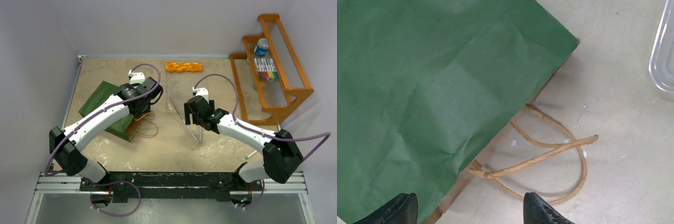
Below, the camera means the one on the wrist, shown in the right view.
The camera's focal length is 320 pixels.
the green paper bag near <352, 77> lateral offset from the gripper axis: left by 8.3 centimeters
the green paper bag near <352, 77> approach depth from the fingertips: 9.8 centimeters
